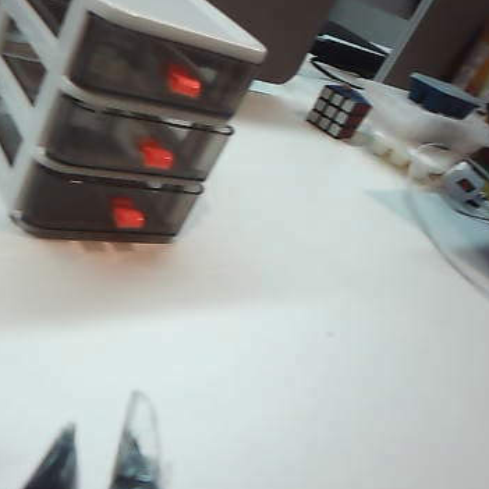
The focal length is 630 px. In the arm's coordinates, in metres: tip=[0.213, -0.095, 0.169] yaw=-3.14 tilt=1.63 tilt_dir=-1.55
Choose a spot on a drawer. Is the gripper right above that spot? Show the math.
Drawer: at (126, 88)
Spot straight below the gripper: below the image
Offset right in the image ≈ -0.003 m
Offset up in the image ≈ 0.315 m
Image right, in the arm's axes = (cos(yaw), sin(yaw)) = (cos(-3.14), sin(-3.14)) = (-1.000, -0.002)
Image up, in the arm's axes = (-sin(yaw), cos(yaw)) = (0.002, -1.000)
Move = offset right · image right + offset up · image up = -0.003 · (-1.000, -0.002) + 0.315 · (0.002, -1.000) = (0.004, -0.315) m
Goal = tip + move = (0.213, -0.095) + (0.004, -0.315) = (0.217, -0.410) m
Distance to move = √(0.004² + (-0.315)²) = 0.315 m
Lined up (within 0.02 m)? 0.315 ≥ 0.02, so no
